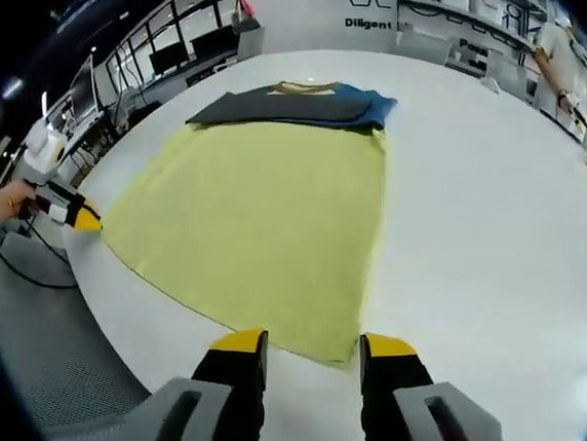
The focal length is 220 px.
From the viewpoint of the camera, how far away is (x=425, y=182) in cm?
18.1

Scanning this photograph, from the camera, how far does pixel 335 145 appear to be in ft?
0.761

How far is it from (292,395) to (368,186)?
174 millimetres

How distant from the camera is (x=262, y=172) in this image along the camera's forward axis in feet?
0.725

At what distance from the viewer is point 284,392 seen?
0.322ft

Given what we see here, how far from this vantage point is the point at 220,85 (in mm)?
554

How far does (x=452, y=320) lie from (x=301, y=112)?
12.12 inches

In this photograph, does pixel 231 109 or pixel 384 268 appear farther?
pixel 231 109

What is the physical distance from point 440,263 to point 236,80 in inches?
27.16

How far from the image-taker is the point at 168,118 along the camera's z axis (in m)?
0.454

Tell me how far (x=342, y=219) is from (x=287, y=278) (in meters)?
0.063

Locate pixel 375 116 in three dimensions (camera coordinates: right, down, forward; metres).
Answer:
(0.101, -0.134, 0.240)

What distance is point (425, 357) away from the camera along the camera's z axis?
0.095m

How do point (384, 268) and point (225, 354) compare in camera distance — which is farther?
point (384, 268)

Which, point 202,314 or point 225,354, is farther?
point 202,314

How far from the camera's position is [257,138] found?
10.60 inches

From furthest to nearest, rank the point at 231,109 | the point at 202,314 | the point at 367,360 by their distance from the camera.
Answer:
the point at 231,109 > the point at 202,314 > the point at 367,360

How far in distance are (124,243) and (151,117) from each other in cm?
56.6

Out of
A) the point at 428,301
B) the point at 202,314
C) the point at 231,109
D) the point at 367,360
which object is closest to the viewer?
the point at 367,360

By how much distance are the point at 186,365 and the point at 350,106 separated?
0.359 metres

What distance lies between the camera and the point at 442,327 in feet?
0.338

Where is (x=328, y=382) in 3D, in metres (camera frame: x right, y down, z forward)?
(0.019, 0.093, 0.098)

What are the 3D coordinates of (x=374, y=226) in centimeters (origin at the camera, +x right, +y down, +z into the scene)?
(6.2, 0.4, 15.9)
